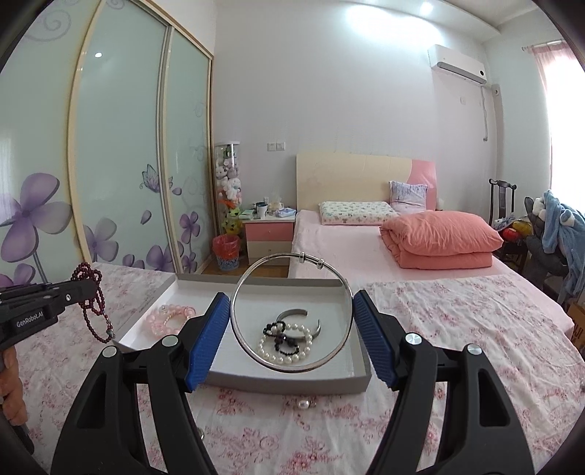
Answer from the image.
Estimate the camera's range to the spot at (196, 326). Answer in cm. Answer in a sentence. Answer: Relative to the camera, the spot at (196, 326) sits at a depth of 8.3 centimetres.
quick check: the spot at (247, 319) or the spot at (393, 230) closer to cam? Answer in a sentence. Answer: Measured from the camera, the closer of the spot at (247, 319) and the spot at (393, 230) is the spot at (247, 319).
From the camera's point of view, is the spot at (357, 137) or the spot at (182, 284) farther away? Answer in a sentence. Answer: Comparing how far the spot at (182, 284) and the spot at (357, 137) are from the camera, the farther is the spot at (357, 137).
